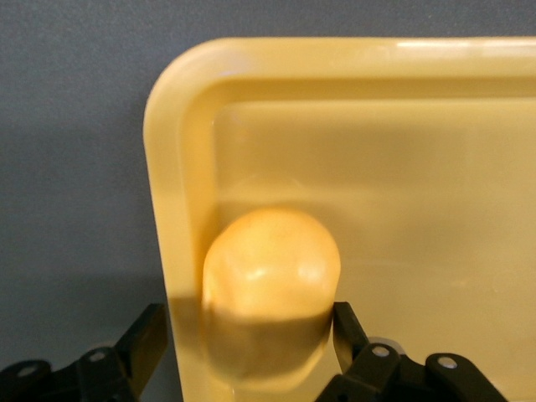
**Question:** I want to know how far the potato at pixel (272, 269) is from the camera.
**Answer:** 0.126 m

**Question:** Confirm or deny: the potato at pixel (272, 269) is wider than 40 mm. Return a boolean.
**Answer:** true

